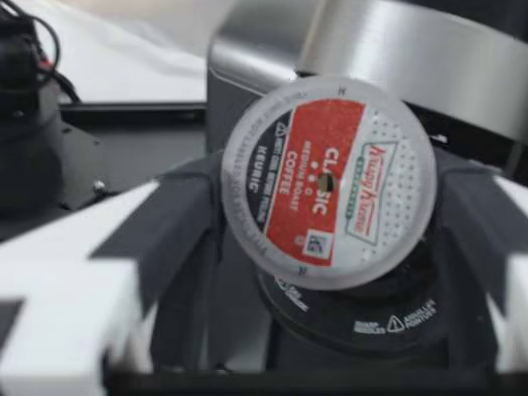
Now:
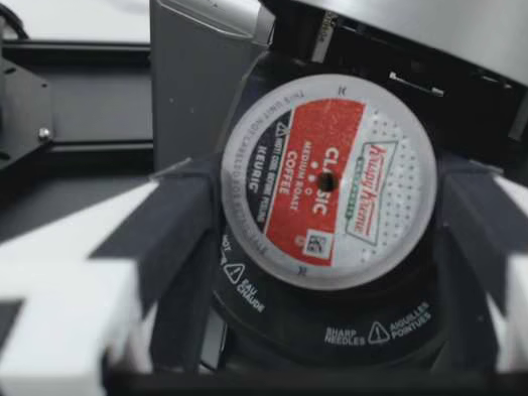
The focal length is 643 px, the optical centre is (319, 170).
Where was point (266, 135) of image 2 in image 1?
moved
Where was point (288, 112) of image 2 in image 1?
moved
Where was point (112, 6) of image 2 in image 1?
[153, 71]
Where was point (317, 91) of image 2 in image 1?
moved
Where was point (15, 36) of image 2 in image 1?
[69, 100]
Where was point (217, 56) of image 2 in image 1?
hidden
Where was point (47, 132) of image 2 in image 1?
[102, 184]
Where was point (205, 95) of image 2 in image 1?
hidden
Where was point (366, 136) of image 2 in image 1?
moved
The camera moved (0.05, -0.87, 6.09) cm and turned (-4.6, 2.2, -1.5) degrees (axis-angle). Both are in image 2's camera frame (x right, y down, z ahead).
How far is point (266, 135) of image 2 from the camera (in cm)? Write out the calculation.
Same point in image 1: it moved, so can't triangulate
Depth by eye ≈ 11.5 cm
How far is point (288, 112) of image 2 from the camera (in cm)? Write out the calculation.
Same point in image 1: it moved, so can't triangulate
Depth by eye ≈ 11.5 cm
